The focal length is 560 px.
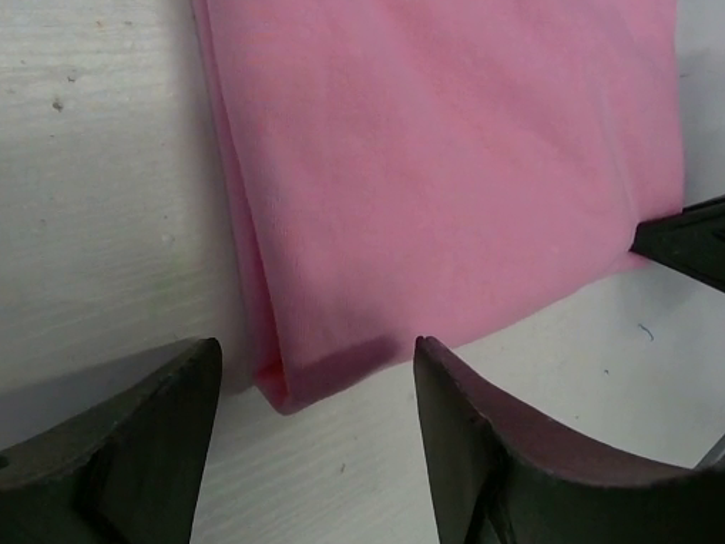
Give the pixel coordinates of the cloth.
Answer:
(452, 121)

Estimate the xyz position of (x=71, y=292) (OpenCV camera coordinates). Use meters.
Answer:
(-0.067, 0.005, 0.126)

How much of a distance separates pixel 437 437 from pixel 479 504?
3.2 centimetres

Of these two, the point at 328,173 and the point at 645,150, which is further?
the point at 645,150

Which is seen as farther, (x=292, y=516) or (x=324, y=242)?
(x=292, y=516)

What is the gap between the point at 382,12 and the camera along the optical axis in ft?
0.515

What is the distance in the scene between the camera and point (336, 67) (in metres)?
0.147

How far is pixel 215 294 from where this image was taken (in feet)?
0.488

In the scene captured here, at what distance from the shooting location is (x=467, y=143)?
0.606 ft

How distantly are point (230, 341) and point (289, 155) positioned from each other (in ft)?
0.176

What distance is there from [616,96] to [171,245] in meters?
0.202

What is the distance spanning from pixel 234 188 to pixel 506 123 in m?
0.103

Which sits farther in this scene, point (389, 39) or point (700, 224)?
point (700, 224)

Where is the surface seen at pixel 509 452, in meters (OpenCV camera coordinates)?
(0.020, 0.024, 0.077)

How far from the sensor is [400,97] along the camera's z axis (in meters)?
0.164

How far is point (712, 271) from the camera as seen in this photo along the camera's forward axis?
10.35 inches

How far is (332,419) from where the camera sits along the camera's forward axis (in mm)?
181

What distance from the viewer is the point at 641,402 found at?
0.330 meters
